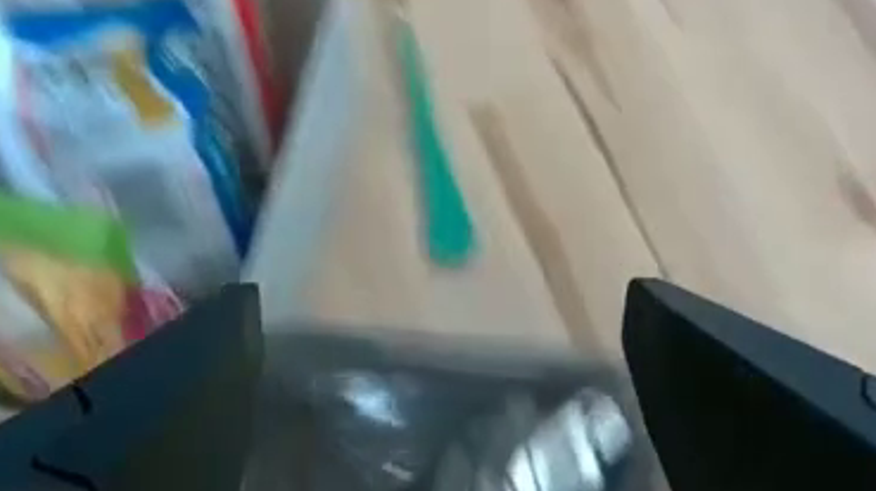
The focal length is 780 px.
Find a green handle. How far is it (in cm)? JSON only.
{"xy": [452, 231], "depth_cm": 32.5}
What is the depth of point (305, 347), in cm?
25.0
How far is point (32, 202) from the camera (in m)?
0.225
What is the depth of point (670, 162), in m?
0.321
